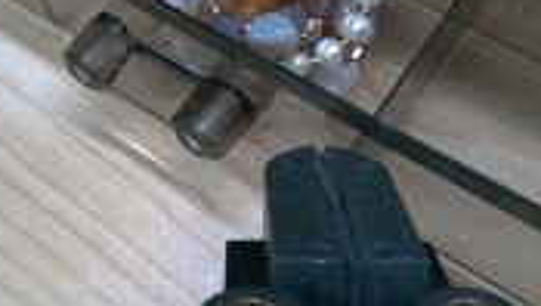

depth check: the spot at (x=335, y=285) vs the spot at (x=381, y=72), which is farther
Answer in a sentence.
The spot at (x=381, y=72) is further away.
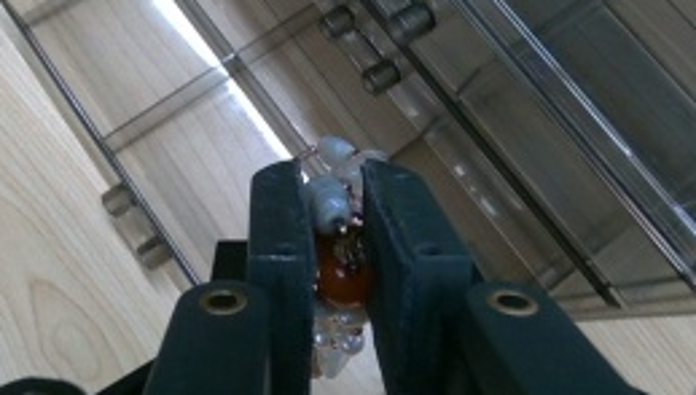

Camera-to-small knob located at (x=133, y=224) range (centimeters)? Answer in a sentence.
I'd say 22.9 cm.
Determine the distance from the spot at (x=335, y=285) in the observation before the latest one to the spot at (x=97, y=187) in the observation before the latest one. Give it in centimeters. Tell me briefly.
Estimated: 7.5 cm.
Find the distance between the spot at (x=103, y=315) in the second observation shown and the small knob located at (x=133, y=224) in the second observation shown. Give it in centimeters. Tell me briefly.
roughly 3.7 cm
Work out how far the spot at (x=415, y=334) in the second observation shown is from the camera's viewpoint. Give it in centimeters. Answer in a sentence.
It's roughly 7.7 cm from the lens.
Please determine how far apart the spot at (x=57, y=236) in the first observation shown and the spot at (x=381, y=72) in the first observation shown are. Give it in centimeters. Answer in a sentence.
I'd say 7.1 cm.
